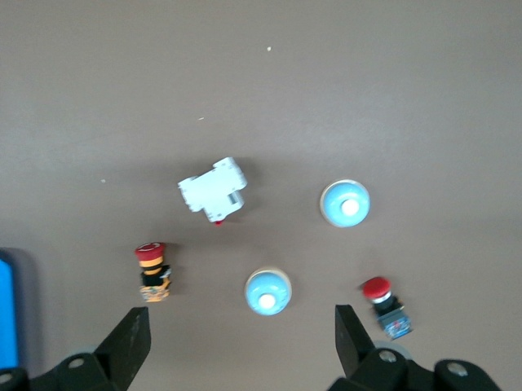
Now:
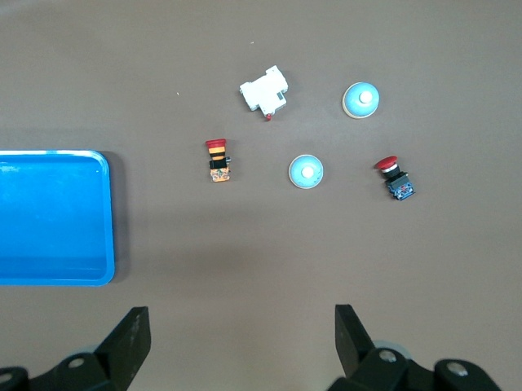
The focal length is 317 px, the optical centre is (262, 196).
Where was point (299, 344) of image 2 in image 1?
out of view
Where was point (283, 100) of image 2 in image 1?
[237, 204]
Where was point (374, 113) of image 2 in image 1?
[362, 222]
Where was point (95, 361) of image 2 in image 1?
on the gripper
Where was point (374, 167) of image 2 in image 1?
[360, 288]
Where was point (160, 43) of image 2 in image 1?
[80, 114]
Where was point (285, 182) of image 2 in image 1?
[241, 301]
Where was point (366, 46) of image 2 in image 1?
[356, 130]
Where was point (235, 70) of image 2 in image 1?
[178, 154]
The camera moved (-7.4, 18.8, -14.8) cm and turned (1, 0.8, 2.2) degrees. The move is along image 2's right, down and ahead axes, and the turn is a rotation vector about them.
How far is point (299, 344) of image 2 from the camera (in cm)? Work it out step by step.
In image 1: out of view, so can't triangulate
Depth by eye ~ 63.8 cm
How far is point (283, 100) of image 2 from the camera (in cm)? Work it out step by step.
In image 1: (237, 204)
Lens distortion: small
With the camera's turn undone = (237, 204) rotated by (-1, -0.8, -2.2) degrees = (233, 211)
Disparity in y = 211 - 100 = 111 px
Pixels from centre = 211 - 196 = 15 px
Depth = (focal length * move down - pixels from centre * move ahead) / disparity = (317 * 18.8 - 15 * (-14.8)) / 111 = (5959.6 - (-222)) / 111 = 6181.6 / 111 = 55.7 cm
